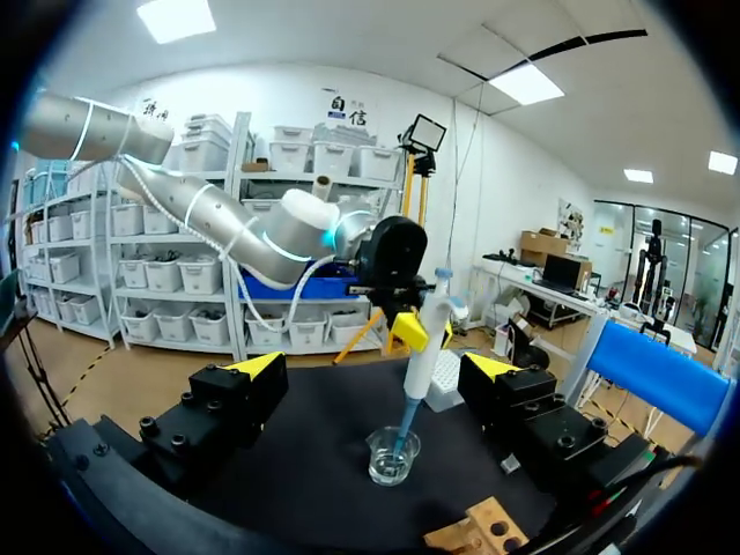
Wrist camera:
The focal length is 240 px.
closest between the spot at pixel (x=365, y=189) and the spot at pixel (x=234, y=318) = The spot at pixel (x=234, y=318).
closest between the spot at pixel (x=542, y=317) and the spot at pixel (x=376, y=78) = The spot at pixel (x=376, y=78).
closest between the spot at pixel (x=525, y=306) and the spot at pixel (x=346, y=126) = The spot at pixel (x=346, y=126).
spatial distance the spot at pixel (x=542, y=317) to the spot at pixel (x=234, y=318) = 340 cm.
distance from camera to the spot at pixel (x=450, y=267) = 262 cm.
